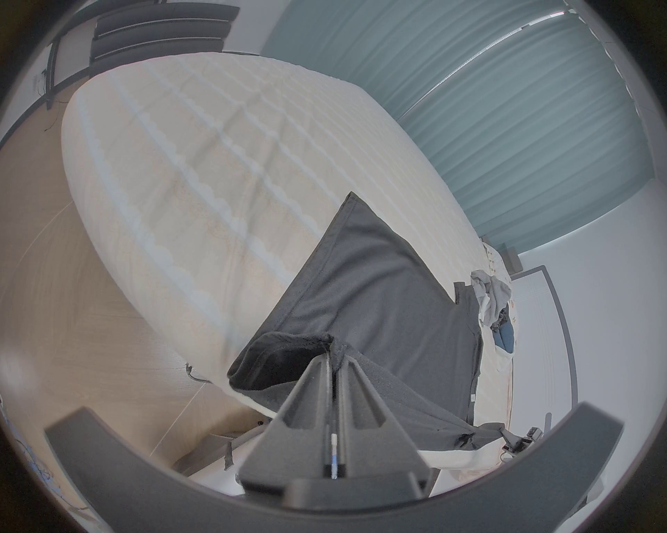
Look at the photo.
[request] Of point (207, 155) and point (466, 275), which lies nearer to the camera? Answer in JSON.
[reply] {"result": "point (207, 155)"}
[request] Estimate how far from the lens point (446, 273) is. Answer in cm. Answer in JSON.
[reply] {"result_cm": 44.8}
[request] Assess if point (214, 238) is at a larger distance from the camera than point (423, 137). Answer in JSON.
[reply] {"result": false}
[request] Depth reading at point (381, 316), in cm? Answer in JSON.
[reply] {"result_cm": 23.1}
